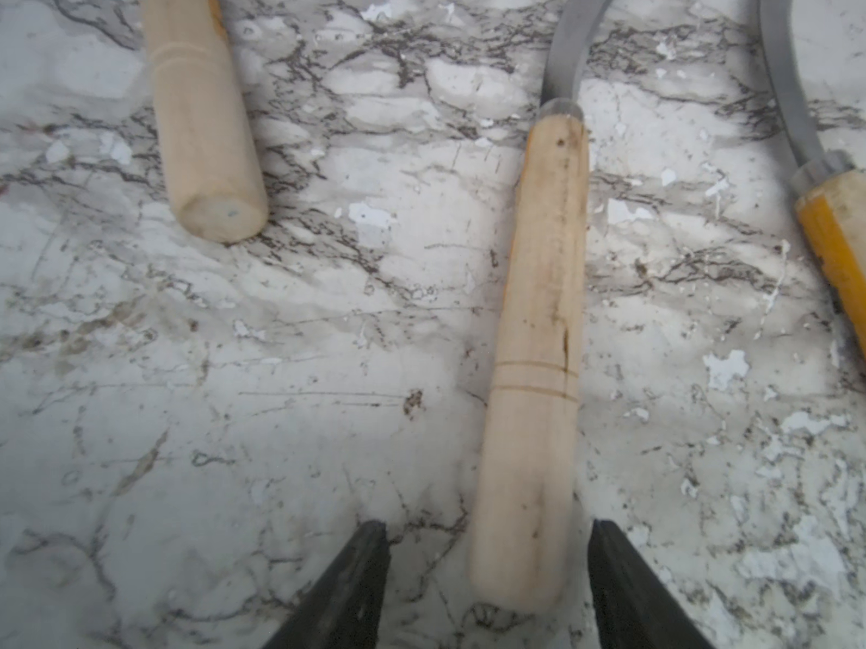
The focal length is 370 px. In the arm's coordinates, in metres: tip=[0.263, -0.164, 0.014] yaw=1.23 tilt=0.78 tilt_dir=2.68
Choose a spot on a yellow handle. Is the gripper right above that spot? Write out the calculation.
Yellow handle: at (525, 487)
Spot straight below the gripper: (482, 536)
Gap right in the image ≈ 0.010 m
Gap up in the image ≈ 0.012 m
Image right, in the arm's axes = (cos(yaw), sin(yaw)) = (cos(1.23), sin(1.23)) = (0.334, 0.942)
Image up, in the arm's axes = (-sin(yaw), cos(yaw)) = (-0.942, 0.334)
Move = gap right × image right + gap up × image up = 0.010 × (0.334, 0.942) + 0.012 × (-0.942, 0.334) = (-0.008, 0.013) m
Target = tip + move = (0.263, -0.164) + (-0.008, 0.013) = (0.255, -0.151) m
Length of the move = √((-0.008)² + 0.013²) = 0.015 m
Lined up (within 0.02 m)? 0.015 < 0.02, so yes
